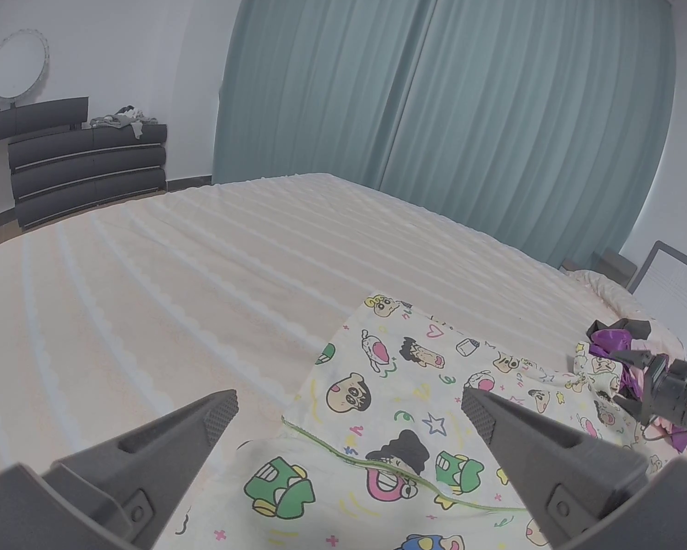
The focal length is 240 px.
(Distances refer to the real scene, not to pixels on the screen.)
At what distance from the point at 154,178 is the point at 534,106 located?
2.684 meters

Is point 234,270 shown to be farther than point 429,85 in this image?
No

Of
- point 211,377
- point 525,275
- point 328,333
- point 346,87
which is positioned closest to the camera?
point 211,377

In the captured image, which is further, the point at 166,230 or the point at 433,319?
the point at 166,230

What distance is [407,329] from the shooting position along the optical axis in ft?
1.034

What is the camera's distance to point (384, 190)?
4.937 feet

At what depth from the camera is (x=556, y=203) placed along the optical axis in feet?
3.637

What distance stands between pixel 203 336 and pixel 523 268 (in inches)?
38.76

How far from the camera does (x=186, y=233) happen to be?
0.393 metres

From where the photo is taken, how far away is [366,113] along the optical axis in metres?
1.340

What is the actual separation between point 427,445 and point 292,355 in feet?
0.518

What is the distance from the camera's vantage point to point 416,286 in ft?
1.426

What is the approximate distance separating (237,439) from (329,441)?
7.2 centimetres

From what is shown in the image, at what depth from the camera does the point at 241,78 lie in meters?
1.517

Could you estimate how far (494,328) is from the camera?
375 millimetres

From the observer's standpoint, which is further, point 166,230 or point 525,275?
point 525,275

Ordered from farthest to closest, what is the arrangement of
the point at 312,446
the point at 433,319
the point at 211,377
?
the point at 433,319, the point at 211,377, the point at 312,446

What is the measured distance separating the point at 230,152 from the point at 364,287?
2082 mm

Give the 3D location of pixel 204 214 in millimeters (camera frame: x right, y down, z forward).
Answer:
(-310, -134, 479)

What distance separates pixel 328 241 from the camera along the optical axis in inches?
20.04

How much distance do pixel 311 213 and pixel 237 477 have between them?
600 millimetres

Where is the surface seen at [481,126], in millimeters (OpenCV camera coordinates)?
(800, -865, 1127)

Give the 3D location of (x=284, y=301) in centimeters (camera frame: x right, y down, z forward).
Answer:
(-7.8, 3.5, 31.1)
